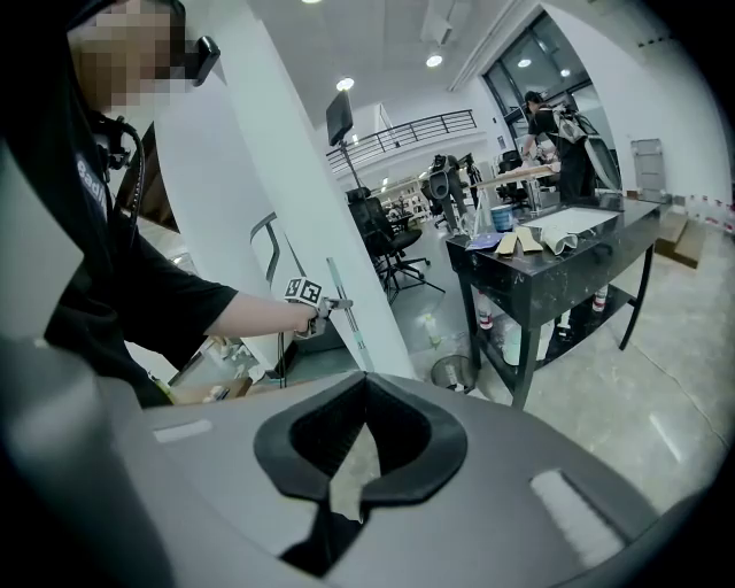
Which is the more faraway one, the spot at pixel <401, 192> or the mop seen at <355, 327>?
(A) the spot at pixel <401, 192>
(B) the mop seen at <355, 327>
A
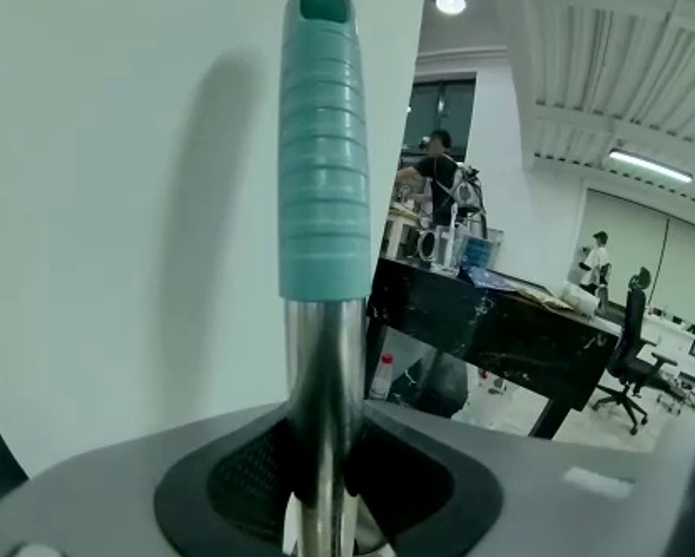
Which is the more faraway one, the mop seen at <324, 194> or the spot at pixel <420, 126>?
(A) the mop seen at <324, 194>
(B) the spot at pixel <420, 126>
B
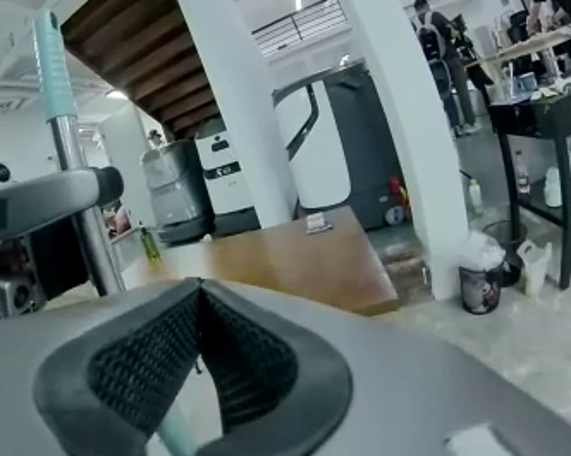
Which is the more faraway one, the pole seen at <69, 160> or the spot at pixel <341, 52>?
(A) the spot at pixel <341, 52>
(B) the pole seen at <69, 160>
A
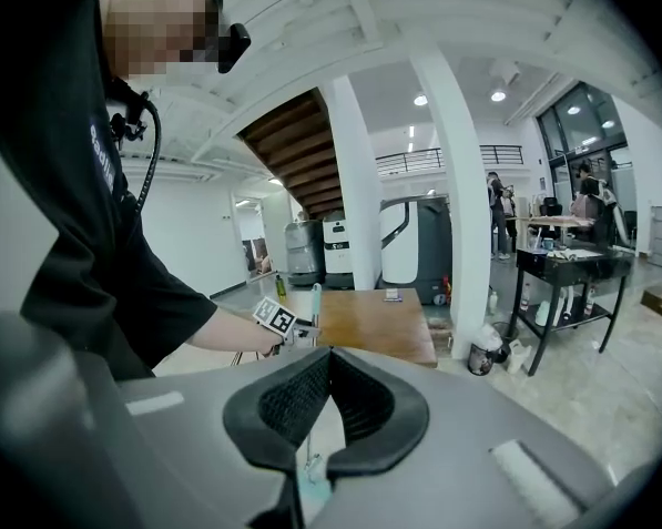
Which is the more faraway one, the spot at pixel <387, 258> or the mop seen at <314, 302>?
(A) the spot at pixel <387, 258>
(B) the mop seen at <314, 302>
A
